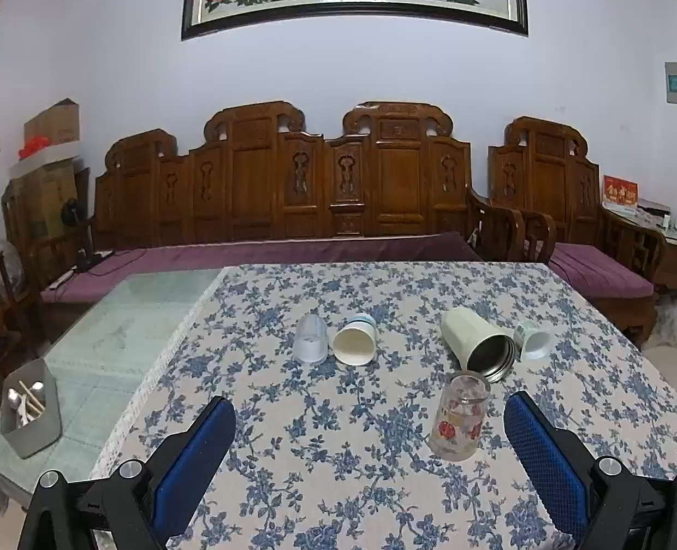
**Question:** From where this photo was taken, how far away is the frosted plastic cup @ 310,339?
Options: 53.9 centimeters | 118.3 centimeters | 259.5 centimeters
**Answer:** 53.9 centimeters

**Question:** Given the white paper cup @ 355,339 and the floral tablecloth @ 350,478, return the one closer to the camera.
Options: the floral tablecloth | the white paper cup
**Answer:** the floral tablecloth

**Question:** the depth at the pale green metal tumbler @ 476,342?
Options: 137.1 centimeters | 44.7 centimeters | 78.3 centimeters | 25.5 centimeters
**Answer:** 44.7 centimeters

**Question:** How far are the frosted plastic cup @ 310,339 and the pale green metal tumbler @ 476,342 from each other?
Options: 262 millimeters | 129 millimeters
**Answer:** 262 millimeters

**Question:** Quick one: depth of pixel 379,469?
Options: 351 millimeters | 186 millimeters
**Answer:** 351 millimeters

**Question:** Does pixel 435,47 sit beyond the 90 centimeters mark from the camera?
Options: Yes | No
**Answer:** Yes

